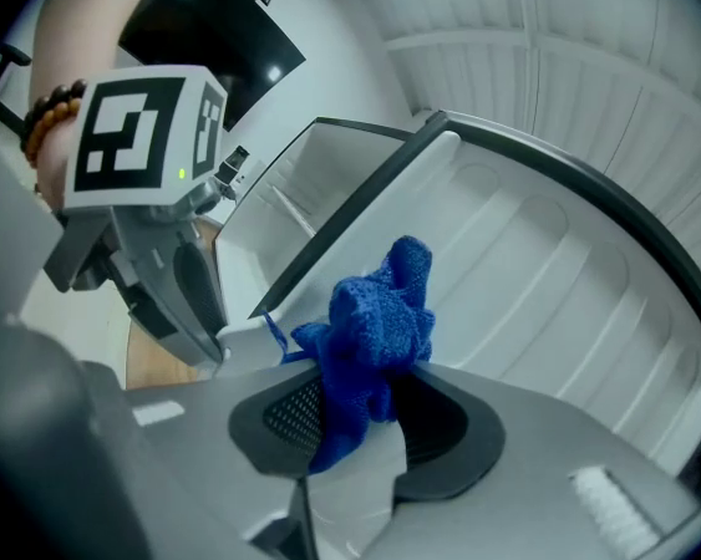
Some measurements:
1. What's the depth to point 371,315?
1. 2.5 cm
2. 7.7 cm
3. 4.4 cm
2.
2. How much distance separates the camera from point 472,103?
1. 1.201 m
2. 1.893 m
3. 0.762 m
1.
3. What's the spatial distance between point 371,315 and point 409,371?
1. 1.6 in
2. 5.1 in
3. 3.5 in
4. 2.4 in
1.
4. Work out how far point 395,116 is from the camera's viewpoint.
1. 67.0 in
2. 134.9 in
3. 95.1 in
1.
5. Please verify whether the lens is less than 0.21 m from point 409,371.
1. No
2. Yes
2.
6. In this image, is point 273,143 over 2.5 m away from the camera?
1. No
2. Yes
1.
